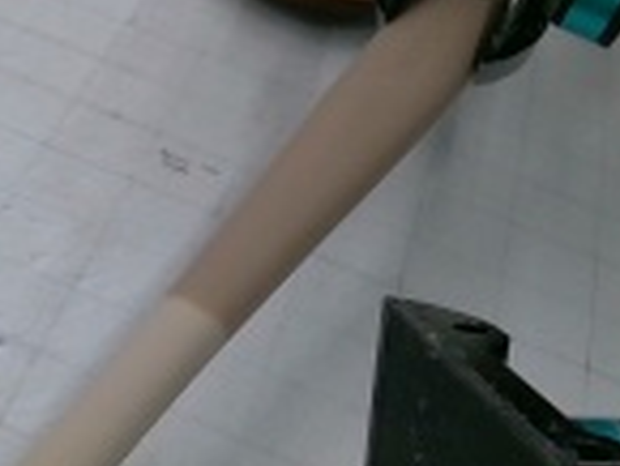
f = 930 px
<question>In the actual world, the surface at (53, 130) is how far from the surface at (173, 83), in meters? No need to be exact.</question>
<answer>0.04</answer>
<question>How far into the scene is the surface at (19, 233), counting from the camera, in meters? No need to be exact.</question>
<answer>0.21</answer>
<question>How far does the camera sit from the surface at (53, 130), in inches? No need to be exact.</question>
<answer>9</answer>
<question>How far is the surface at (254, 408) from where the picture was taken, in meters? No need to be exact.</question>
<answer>0.20</answer>
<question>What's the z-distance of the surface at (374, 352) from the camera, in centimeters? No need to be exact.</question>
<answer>22</answer>
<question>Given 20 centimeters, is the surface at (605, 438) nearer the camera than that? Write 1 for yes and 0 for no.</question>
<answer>1</answer>
